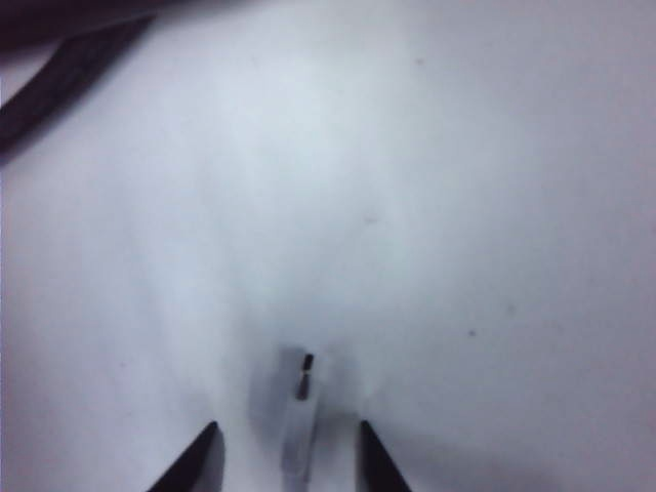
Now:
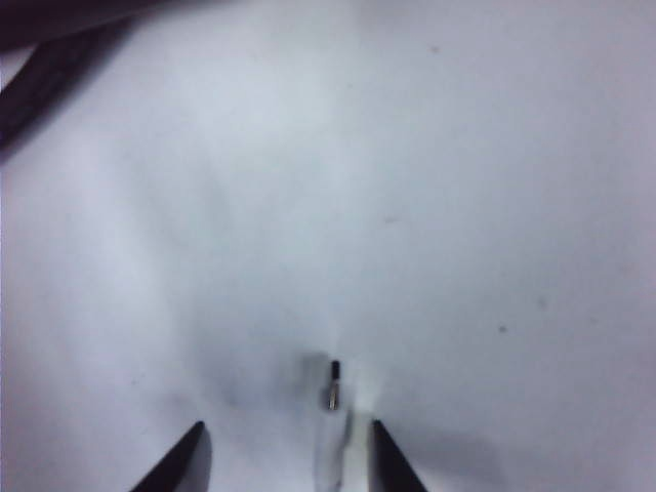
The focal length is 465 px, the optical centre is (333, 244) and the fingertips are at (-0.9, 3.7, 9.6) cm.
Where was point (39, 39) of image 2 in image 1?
[63, 35]
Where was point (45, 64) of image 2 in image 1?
[68, 61]
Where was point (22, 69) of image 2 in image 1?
[45, 65]
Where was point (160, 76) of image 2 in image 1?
[167, 77]
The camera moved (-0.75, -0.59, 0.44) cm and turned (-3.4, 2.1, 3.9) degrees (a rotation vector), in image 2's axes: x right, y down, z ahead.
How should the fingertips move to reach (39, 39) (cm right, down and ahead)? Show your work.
Same point in image 1: (63, 35)
Lens distortion: small
Without the rotation = (63, 35) rotated by (3.4, -2.1, -3.9) degrees = (16, 16)
Disparity in x = 16 - 39 = -23 px
Pixels from centre = 16 - 333 = -317 px
Depth = (focal length * move right - pixels from centre * move ahead) / disparity = (465 * (-0.75) - (-317) * 0.44) / (-23) = (-348.75 - (-139.48)) / (-23) = -209.27 / (-23) = 9.1 cm
Right of the camera = (x - centre x) * depth / focal length = (39 - 333) * 9.1 / 465 = -5.8 cm
Down from the camera = (y - centre y) * depth / focal length = (39 - 244) * 9.1 / 465 = -4.0 cm
From the fingertips = (right, down, depth) - fingertips = (-5.8, -4.0, 9.1) - (-0.9, 3.7, 9.6) = (-4.9, -7.7, -0.5) cm
Between the fingers? no
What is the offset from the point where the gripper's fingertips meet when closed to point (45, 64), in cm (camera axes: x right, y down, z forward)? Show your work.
Same point in image 1: (68, 61)
Lens distortion: small
Without the rotation = (68, 61) rotated by (3.4, -2.1, -3.9) degrees = (24, 44)
Disparity in x = 24 - 45 = -21 px
Pixels from centre = 24 - 333 = -309 px
Depth = (focal length * move right - pixels from centre * move ahead) / disparity = (465 * (-0.75) - (-309) * 0.44) / (-21) = (-348.75 - (-135.96)) / (-21) = -212.79 / (-21) = 10.1 cm
Right of the camera = (x - centre x) * depth / focal length = (45 - 333) * 10.1 / 465 = -6.3 cm
Down from the camera = (y - centre y) * depth / focal length = (64 - 244) * 10.1 / 465 = -3.9 cm
From the fingertips = (right, down, depth) - fingertips = (-6.3, -3.9, 10.1) - (-0.9, 3.7, 9.6) = (-5.4, -7.6, 0.5) cm
Between the fingers? no
